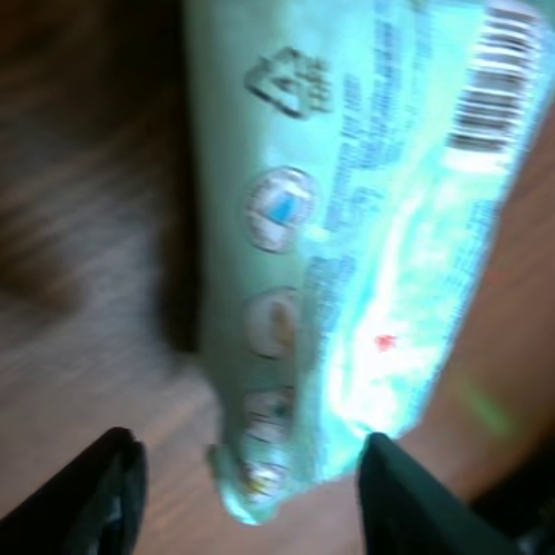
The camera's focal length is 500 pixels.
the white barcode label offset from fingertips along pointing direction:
1.9 cm
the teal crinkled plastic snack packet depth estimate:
7.6 cm
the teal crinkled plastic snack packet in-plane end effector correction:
right 2.0 cm, then up 6.3 cm
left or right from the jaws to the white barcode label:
right
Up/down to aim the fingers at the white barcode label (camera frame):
up
